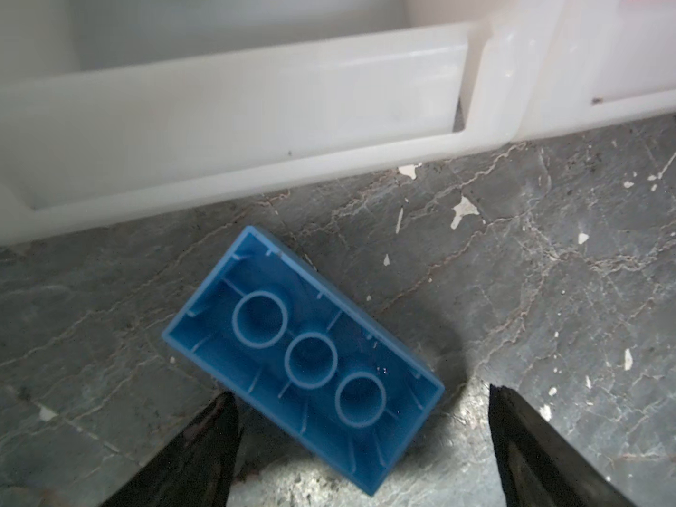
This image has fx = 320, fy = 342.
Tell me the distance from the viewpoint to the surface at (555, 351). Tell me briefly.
The depth is 10.9 cm.
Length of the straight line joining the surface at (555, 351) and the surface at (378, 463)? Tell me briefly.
About 7.1 cm apart.
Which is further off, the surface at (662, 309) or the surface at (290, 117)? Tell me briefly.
The surface at (662, 309) is deeper.
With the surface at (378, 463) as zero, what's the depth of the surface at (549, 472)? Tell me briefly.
Something like -2.6 cm.
